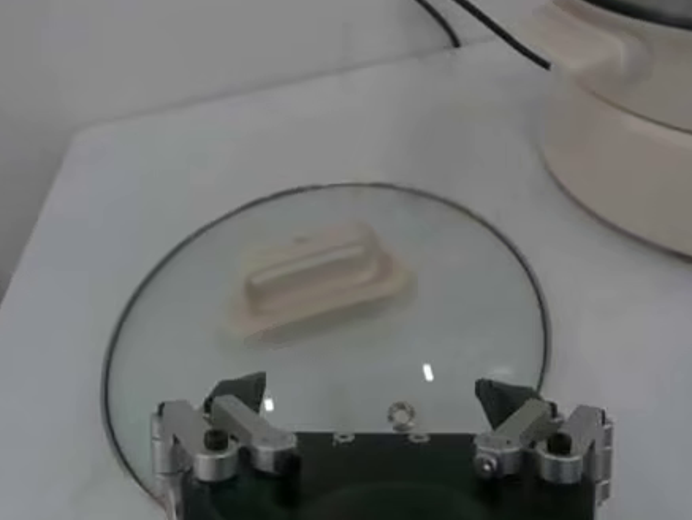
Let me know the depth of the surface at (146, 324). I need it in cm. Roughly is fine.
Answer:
36 cm.
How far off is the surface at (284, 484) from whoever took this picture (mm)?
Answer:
140 mm.
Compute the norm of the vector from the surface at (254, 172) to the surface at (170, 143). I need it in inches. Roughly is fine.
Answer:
5 in.
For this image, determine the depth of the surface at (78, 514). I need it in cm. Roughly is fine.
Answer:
28 cm.
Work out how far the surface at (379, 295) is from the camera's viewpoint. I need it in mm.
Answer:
318 mm.
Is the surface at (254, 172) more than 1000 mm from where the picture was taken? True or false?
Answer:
False.
